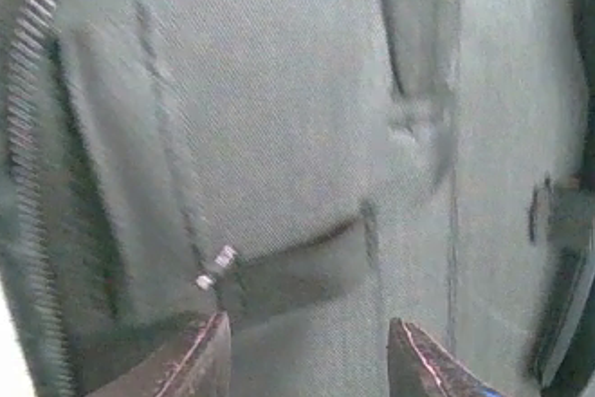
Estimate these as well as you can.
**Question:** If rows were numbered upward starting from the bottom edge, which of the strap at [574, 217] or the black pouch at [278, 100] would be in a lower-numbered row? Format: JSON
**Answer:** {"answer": "the strap"}

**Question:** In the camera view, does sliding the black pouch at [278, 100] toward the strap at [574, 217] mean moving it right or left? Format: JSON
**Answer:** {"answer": "right"}

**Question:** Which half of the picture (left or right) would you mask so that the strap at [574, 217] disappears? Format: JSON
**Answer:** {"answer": "right"}

